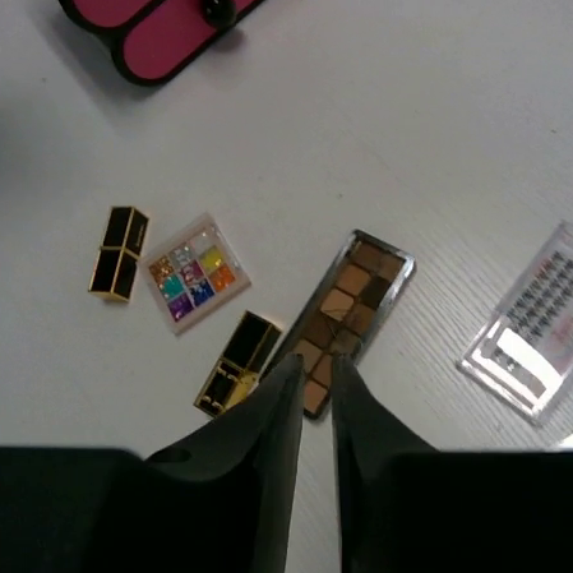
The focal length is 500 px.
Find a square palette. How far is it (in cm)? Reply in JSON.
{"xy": [194, 273], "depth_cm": 38.4}
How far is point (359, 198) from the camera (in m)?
0.375
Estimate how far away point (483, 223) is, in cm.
34.6
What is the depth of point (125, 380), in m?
0.378
